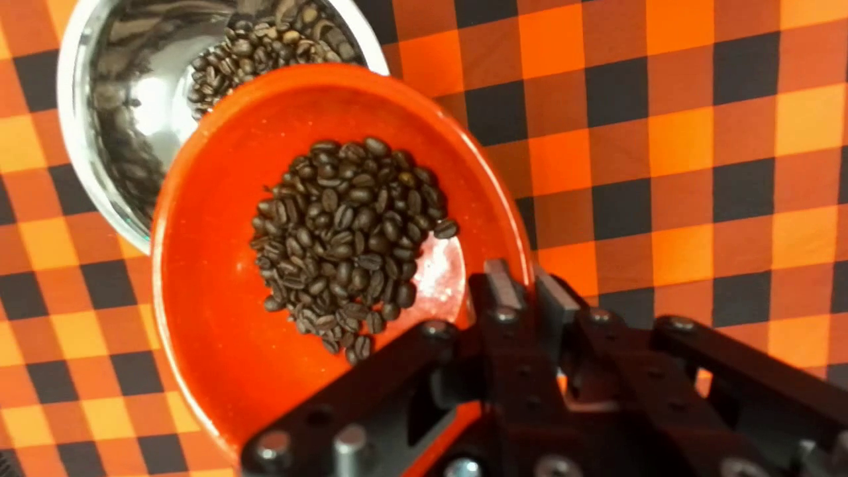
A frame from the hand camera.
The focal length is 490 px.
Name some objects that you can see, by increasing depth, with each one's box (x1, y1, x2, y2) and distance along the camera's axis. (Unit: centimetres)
1. brown coffee bean: [364, 137, 390, 158]; 20.7 cm
2. brown coffee bean: [352, 207, 378, 231]; 20.9 cm
3. brown coffee bean: [382, 217, 401, 242]; 20.9 cm
4. brown coffee bean: [368, 233, 391, 254]; 21.0 cm
5. brown coffee bean: [334, 204, 354, 230]; 21.0 cm
6. brown coffee bean: [434, 219, 458, 239]; 21.1 cm
7. brown coffee bean: [357, 253, 384, 271]; 21.1 cm
8. brown coffee bean: [384, 256, 400, 280]; 21.2 cm
9. brown coffee bean: [392, 247, 417, 261]; 21.3 cm
10. brown coffee bean: [350, 267, 369, 291]; 21.3 cm
11. brown coffee bean: [307, 276, 329, 296]; 21.5 cm
12. brown coffee bean: [395, 282, 416, 308]; 21.5 cm
13. brown coffee bean: [399, 261, 417, 281]; 21.6 cm
14. brown coffee bean: [366, 311, 385, 334]; 21.6 cm
15. brown coffee bean: [264, 295, 284, 312]; 22.0 cm
16. silver metal bowl: [57, 0, 389, 253]; 30.1 cm

